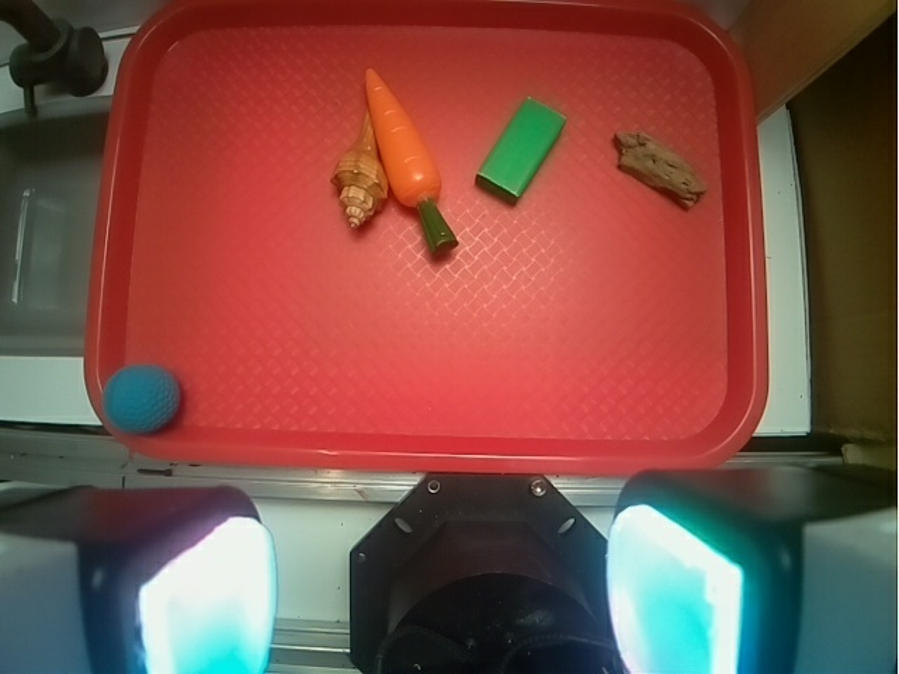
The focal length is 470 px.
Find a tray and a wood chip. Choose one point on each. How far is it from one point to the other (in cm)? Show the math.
Tray: pixel (423, 381), depth ≈ 28.4 cm
Wood chip: pixel (660, 167), depth ≈ 28.6 cm
Difference in the image plane ≈ 20.2 cm
Depth difference = 28.6 − 28.4 = 0.2 cm
Straight-line distance = √(difference in the image plane² + depth difference²) = √(20.2² + 0.2²) = 20.2 cm
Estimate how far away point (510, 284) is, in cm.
29.0
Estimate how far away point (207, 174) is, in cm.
29.5
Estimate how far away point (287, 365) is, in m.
0.28
